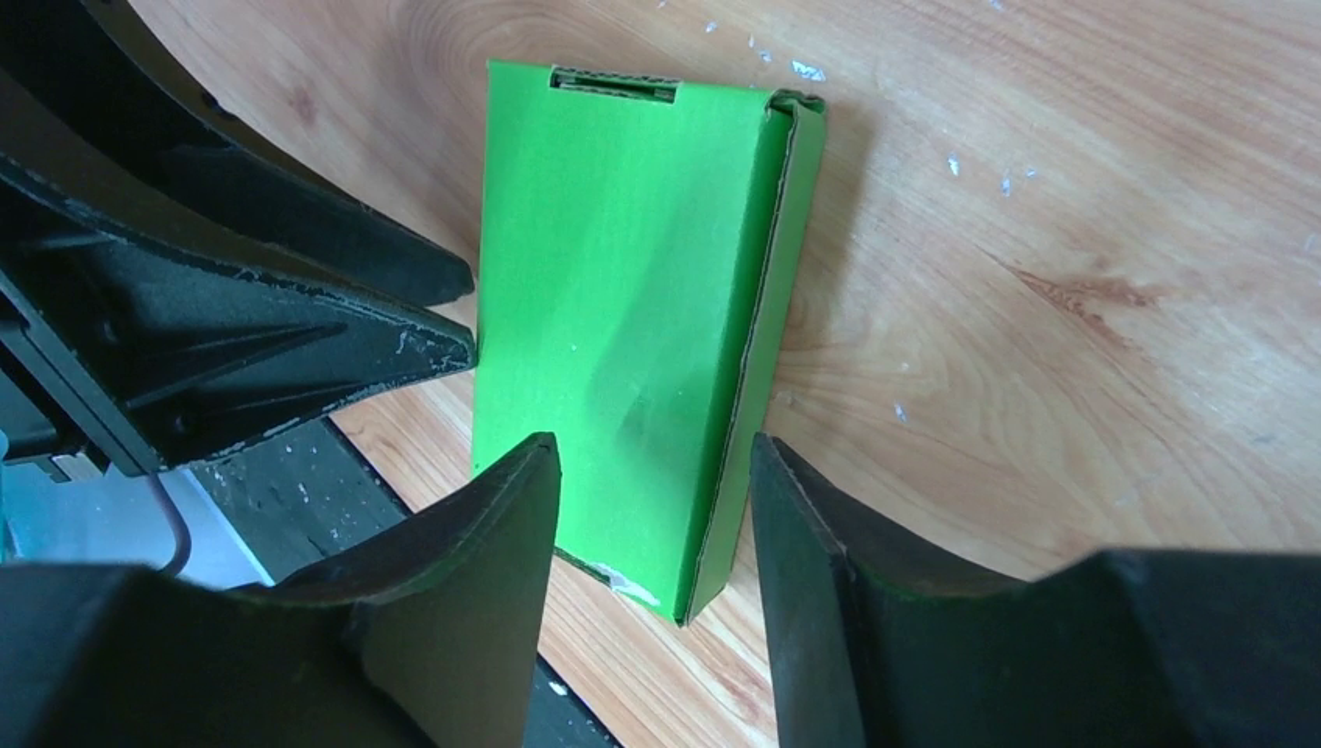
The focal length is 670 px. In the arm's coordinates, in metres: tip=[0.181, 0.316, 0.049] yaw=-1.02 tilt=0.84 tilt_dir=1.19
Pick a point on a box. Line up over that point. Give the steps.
Box: at (653, 170)
Spot straight below the gripper: (655, 436)
Offset right in the picture: about 0.001 m
Offset up in the picture: about 0.061 m
Picture right, in the arm's axes = (cos(yaw), sin(yaw)) = (cos(-1.02), sin(-1.02)) = (0.523, -0.852)
Picture up, in the arm's axes = (-sin(yaw), cos(yaw)) = (0.852, 0.523)
Move = offset right * picture right + offset up * picture up = 0.001 * (0.523, -0.852) + 0.061 * (0.852, 0.523) = (0.052, 0.031) m
New position = tip + move = (0.181, 0.316) + (0.052, 0.031) = (0.233, 0.347) m
Length of the move = sqrt(0.052^2 + 0.031^2) = 0.061 m
Lined up already (within 0.02 m)? 0.061 >= 0.02, so no
